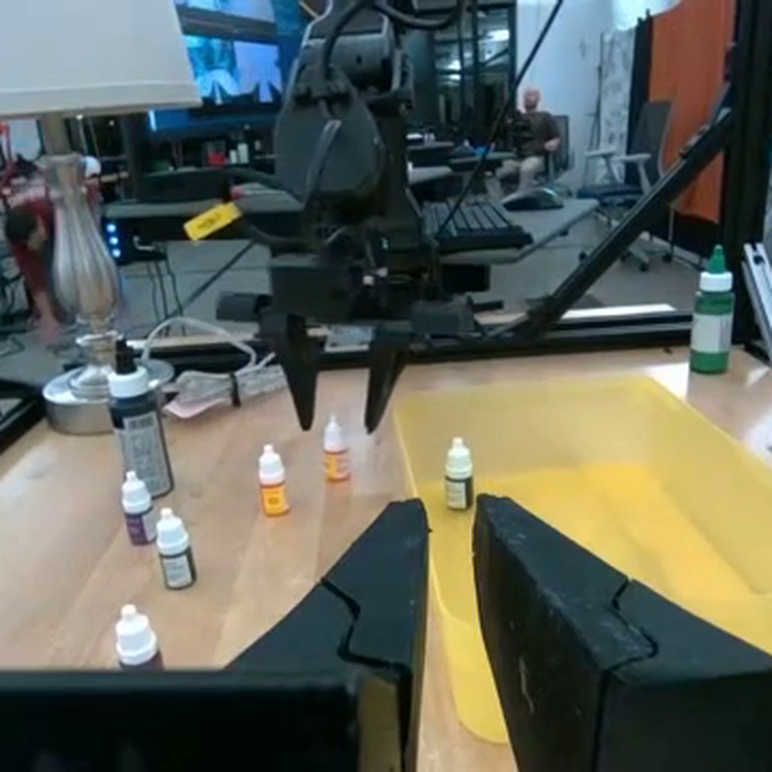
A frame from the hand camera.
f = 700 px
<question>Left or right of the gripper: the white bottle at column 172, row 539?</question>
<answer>Left</answer>
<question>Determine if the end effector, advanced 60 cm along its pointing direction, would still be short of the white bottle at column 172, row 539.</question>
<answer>No</answer>
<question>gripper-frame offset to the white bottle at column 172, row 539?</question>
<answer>Left: 12.9 cm, then down: 16.0 cm, then forward: 25.0 cm</answer>
